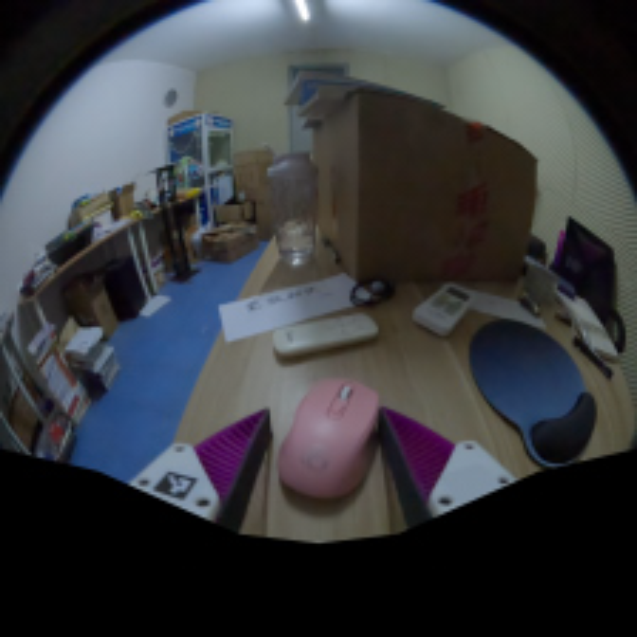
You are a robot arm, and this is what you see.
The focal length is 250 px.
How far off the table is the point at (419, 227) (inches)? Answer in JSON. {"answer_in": 3.9}
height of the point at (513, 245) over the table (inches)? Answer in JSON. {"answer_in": 3.3}
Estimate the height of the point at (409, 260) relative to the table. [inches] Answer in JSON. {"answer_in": 1.7}
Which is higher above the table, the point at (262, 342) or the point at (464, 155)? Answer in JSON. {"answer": "point at (464, 155)"}
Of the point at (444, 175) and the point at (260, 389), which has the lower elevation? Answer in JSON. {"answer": "point at (260, 389)"}
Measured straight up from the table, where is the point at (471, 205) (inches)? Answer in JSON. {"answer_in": 5.8}
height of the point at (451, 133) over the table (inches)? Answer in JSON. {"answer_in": 10.5}
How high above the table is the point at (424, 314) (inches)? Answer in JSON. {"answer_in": 0.6}
